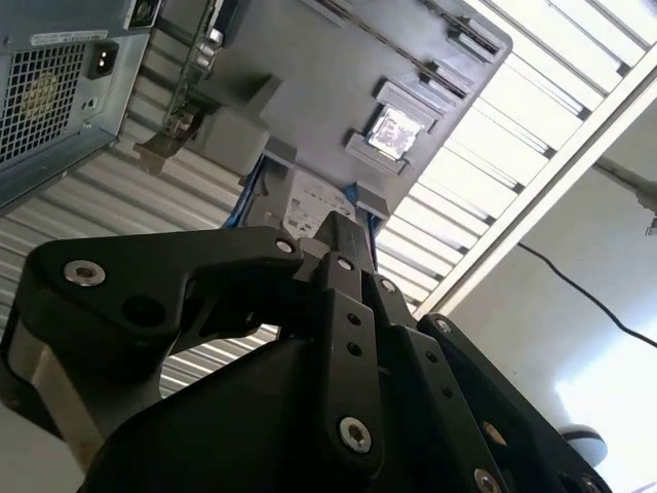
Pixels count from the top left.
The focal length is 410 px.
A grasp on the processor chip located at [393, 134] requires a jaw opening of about 4 centimetres.
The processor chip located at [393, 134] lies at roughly 33 centimetres from the camera.
